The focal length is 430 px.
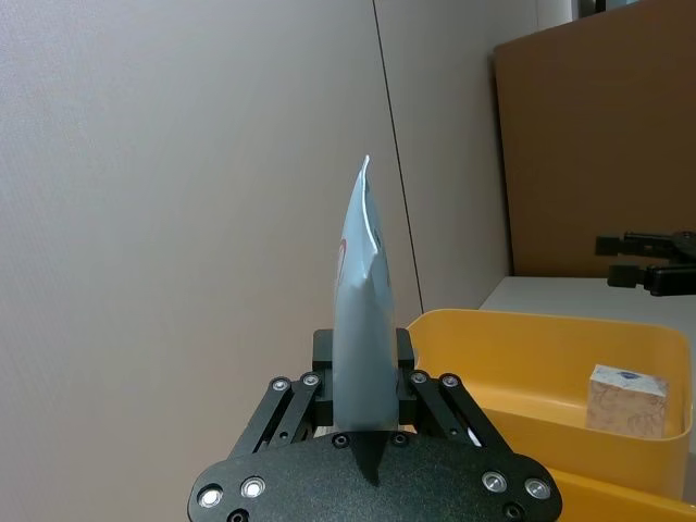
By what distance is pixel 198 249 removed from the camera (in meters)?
0.354

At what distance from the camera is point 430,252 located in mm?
702

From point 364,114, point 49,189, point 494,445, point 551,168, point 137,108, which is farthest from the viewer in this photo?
point 551,168

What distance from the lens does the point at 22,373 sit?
257mm

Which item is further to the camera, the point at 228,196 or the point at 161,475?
the point at 228,196

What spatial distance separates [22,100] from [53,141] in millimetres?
27

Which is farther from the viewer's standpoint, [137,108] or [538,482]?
[137,108]

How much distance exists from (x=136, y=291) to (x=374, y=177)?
1.134 feet

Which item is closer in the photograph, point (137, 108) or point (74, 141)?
point (74, 141)

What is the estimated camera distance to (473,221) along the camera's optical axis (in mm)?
855

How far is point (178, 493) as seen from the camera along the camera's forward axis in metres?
0.339

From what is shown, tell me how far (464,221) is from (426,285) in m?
0.197

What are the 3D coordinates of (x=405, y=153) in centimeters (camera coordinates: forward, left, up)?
(63.2, -8.6, 16.1)

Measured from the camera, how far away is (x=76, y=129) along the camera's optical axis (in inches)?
10.98

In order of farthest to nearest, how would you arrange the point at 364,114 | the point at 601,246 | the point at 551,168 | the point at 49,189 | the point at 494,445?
the point at 551,168, the point at 364,114, the point at 601,246, the point at 49,189, the point at 494,445

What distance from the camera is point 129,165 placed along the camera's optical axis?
30.8 centimetres

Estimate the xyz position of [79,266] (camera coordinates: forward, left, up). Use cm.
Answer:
(28.1, 17.7, -0.3)

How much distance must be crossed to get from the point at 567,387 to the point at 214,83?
529mm

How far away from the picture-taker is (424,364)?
59.3cm

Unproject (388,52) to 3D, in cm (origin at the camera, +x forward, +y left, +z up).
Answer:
(59.3, -5.8, 29.3)

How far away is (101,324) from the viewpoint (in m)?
0.293

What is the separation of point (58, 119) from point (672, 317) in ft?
2.863
